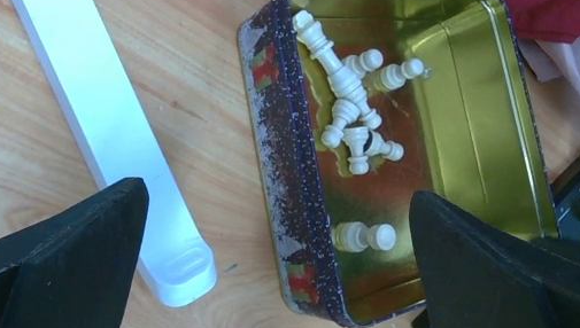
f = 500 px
What depth does the camera see the spot at (133, 73) at? 9.8 inches
What depth does the camera see the spot at (83, 281) at? 4.1 inches
What depth does the camera see the spot at (428, 49) at? 13.7 inches
What depth does the camera see the spot at (66, 31) at? 8.4 inches
What depth does the camera see the spot at (480, 30) at? 13.1 inches
What depth does the camera see the spot at (83, 276) at? 4.1 inches
dist the spot at (83, 276) to the spot at (66, 31)? 5.8 inches
Tell me how far into the scene the spot at (404, 63) sits, measured from the camera. 12.0 inches
